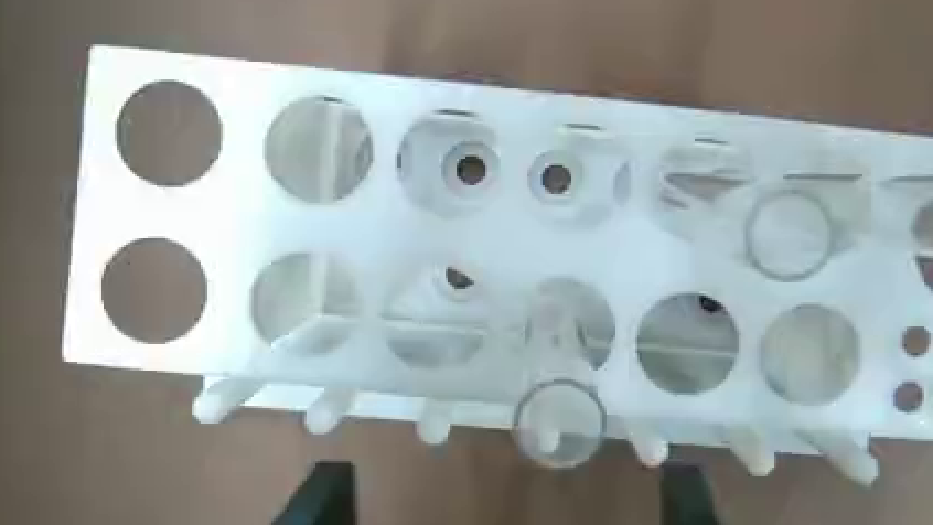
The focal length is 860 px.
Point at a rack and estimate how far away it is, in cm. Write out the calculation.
Position in the image: (567, 268)
Edges: (548, 466), (587, 97)
Size in pixels = √((587 − 548)² + (466 − 97)²) = 371 px
Real size ≈ 8.2 cm
Depth = focal length × real size ÷ size in pixels = 860 × 8.2 ÷ 371 = 19.0 cm
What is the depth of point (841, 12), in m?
0.280
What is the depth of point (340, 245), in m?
0.186
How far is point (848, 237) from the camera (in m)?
0.190
